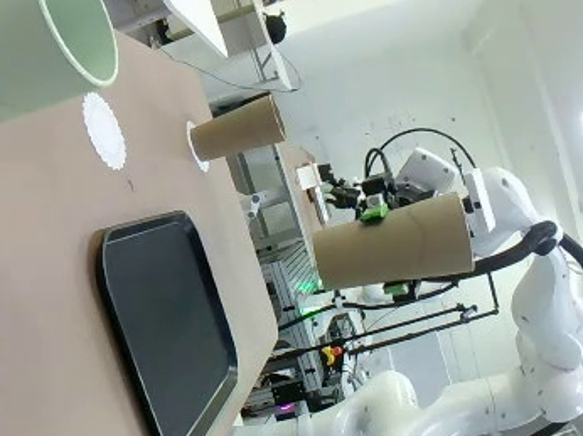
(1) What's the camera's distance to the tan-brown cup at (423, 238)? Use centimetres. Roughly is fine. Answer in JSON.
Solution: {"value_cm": 60}
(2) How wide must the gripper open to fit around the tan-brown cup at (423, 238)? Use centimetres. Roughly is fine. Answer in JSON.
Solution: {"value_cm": 7}
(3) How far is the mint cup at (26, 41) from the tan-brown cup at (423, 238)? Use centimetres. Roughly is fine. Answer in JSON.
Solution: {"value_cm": 45}
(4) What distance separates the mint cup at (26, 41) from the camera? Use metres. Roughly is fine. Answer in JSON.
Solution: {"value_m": 0.26}
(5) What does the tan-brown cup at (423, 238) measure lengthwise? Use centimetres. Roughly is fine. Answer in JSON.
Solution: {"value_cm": 16}
